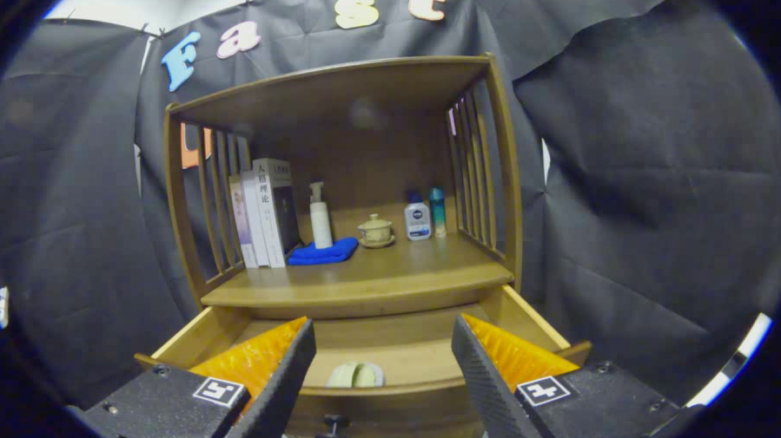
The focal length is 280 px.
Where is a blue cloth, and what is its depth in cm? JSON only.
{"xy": [332, 255], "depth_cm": 58.7}
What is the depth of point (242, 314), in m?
0.48
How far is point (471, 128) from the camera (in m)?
0.50
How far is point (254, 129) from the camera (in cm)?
59.6
